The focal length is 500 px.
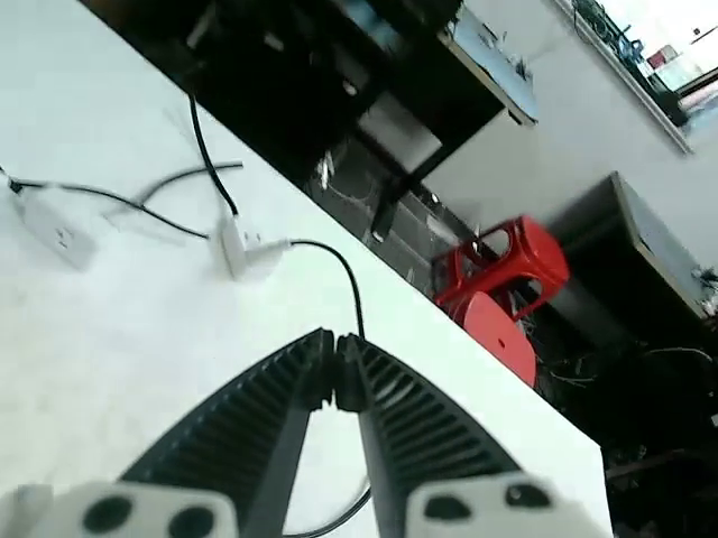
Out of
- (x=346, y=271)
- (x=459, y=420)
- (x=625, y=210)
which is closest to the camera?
(x=459, y=420)

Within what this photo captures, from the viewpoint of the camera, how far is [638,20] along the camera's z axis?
1.760 meters

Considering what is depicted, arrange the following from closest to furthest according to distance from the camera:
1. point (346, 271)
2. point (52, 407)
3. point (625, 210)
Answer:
point (52, 407) → point (346, 271) → point (625, 210)

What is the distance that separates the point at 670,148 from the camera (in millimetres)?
1915

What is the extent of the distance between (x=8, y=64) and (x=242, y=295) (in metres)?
0.205

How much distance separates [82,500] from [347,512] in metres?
0.281

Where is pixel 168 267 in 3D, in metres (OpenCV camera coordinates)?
(-0.125, -0.001, 0.317)

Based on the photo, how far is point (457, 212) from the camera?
7.616ft

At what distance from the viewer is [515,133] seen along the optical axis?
2036mm

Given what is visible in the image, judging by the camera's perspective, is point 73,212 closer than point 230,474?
No

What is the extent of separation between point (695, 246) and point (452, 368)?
207.9 cm

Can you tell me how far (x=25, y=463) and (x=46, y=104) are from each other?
0.217 metres

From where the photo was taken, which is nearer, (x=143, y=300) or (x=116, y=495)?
(x=116, y=495)

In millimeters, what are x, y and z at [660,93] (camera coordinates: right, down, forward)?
(1048, -631, 1820)

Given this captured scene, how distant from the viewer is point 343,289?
41.2cm

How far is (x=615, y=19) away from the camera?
1766 millimetres

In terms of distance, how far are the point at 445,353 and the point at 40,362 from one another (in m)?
0.314

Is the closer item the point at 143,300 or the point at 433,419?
the point at 433,419

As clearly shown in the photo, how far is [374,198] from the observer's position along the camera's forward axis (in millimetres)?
1857

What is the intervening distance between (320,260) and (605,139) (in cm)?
188.6

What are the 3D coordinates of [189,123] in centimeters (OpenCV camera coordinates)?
(-13.8, -11.2, 39.2)

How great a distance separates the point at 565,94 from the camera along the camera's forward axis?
6.188ft

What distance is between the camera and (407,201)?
1995 mm
